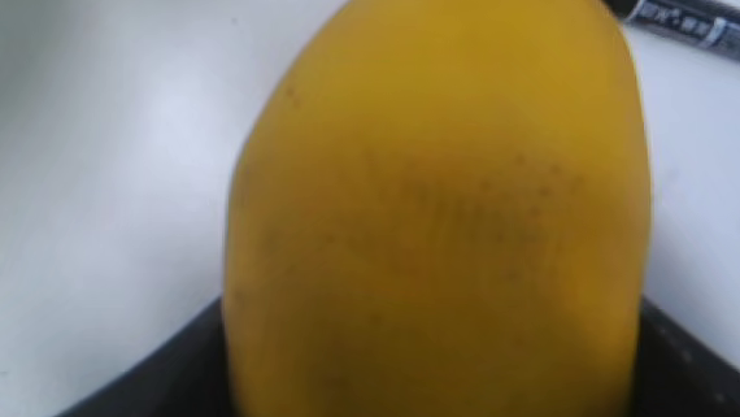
The straight-line distance between the gripper tips and the mango at <443, 222> is 5 cm.
